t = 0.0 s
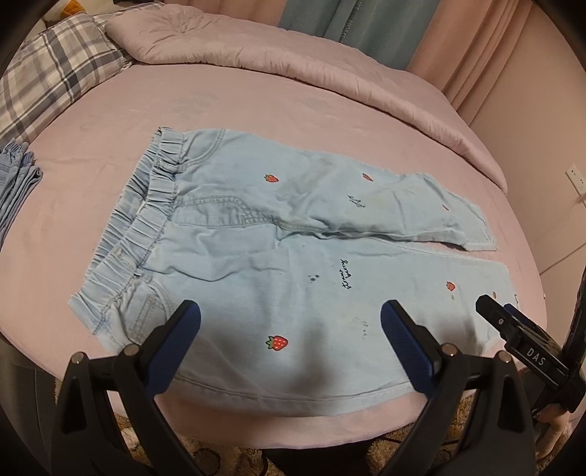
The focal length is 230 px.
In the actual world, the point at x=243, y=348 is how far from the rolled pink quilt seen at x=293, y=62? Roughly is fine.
68 cm
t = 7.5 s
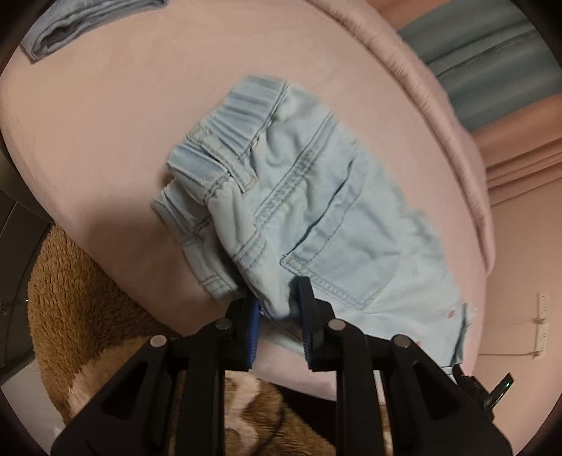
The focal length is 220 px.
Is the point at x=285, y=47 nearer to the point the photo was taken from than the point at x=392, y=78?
Yep
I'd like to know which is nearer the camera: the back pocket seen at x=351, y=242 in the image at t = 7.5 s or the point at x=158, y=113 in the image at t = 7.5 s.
The point at x=158, y=113 in the image at t = 7.5 s
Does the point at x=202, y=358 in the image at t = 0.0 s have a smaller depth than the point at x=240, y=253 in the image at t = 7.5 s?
Nope
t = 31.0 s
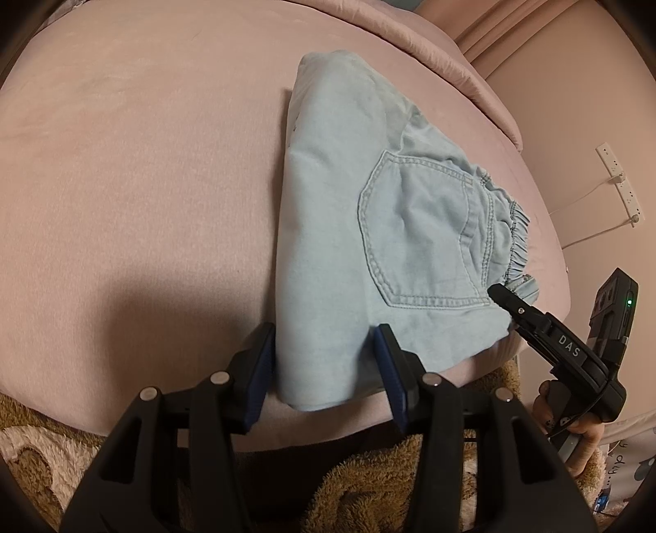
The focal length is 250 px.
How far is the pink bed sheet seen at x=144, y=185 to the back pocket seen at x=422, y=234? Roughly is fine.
17 cm
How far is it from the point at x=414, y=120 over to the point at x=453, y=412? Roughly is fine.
19 cm
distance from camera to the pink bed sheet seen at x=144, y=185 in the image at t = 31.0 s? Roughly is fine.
10 cm
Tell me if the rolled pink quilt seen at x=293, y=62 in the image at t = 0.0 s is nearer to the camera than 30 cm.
Nope
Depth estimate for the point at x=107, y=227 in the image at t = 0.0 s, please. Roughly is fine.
15 cm
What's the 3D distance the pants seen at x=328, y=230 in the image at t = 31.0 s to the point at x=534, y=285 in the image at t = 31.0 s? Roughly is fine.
20 cm
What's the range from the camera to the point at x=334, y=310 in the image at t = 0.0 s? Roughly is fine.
21 cm
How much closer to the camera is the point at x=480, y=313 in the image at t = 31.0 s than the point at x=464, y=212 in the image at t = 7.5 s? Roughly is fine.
41 cm
